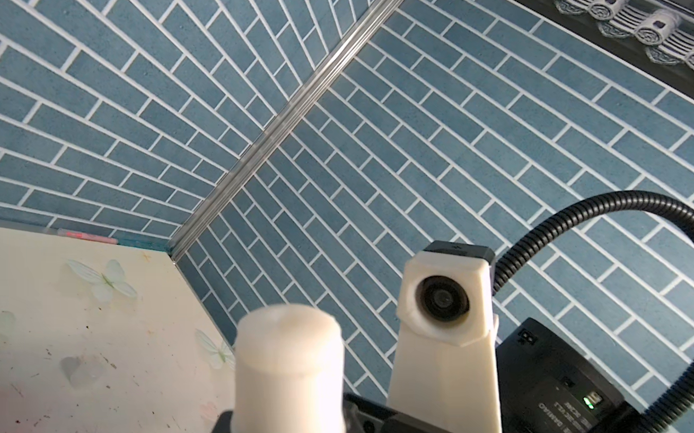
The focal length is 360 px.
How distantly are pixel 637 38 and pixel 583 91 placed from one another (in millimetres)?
109

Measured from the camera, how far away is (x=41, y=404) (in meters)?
0.308

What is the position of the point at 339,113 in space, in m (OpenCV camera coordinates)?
(-0.025, -0.204, 0.774)

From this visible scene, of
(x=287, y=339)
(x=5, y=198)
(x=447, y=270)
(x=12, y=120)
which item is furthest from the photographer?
(x=5, y=198)

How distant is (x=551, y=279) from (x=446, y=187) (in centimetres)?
21.6

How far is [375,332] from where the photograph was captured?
2.258ft

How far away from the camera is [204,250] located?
0.787m

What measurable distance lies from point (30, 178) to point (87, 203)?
0.344 ft

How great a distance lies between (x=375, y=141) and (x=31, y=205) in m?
0.611

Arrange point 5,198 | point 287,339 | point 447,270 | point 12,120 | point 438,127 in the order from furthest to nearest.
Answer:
point 438,127, point 5,198, point 12,120, point 447,270, point 287,339

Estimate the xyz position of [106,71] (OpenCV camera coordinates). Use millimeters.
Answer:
(-321, -181, 426)

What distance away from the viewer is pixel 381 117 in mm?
754

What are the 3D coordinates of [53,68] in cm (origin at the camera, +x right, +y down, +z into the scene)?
(-35.6, -16.9, 37.7)

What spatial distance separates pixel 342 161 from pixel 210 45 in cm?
33.4

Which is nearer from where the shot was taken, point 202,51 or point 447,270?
point 447,270

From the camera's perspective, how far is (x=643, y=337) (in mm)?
621

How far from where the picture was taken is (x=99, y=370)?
0.392 m

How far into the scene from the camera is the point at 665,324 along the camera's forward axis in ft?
2.036

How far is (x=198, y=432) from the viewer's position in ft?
1.498

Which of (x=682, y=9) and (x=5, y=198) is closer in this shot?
(x=5, y=198)

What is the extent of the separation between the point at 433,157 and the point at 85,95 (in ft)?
1.937

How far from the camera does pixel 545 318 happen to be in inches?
25.41

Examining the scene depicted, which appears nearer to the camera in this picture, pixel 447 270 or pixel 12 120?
pixel 447 270
